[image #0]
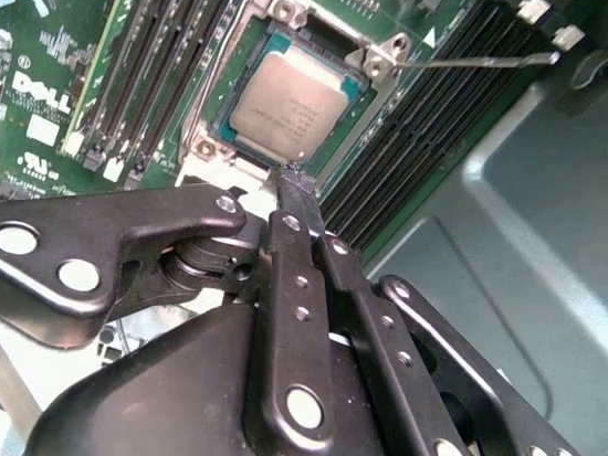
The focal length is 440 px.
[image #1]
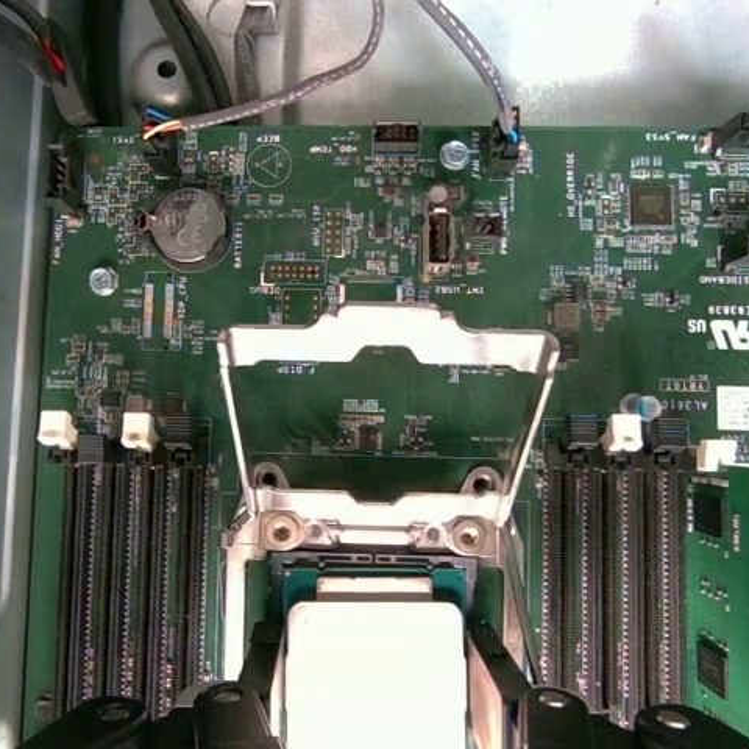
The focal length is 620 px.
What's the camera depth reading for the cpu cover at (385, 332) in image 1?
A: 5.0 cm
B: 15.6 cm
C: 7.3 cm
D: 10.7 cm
D: 10.7 cm
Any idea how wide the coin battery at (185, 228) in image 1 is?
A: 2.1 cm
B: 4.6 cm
A: 2.1 cm
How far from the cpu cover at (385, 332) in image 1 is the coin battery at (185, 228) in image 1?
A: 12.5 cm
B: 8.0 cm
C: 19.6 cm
B: 8.0 cm
